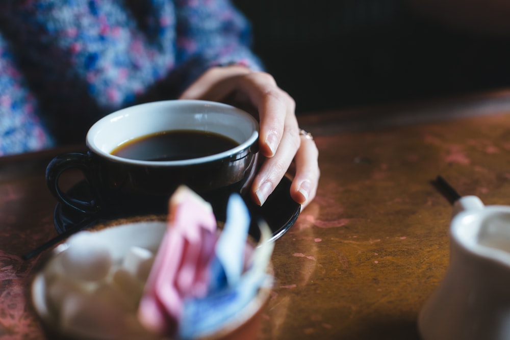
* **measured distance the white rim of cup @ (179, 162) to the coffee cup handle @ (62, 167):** 8.2 cm.
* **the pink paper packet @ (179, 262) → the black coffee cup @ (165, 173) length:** 10.1 cm.
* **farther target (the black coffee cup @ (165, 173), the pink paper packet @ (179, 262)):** The black coffee cup.
